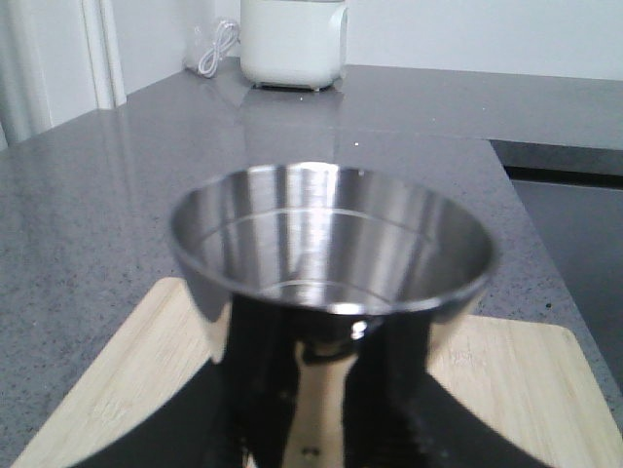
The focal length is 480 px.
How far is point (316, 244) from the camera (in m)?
0.13
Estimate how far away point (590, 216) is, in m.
0.73
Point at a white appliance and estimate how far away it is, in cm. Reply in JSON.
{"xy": [293, 39], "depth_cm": 87.9}
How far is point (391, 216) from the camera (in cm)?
12.2
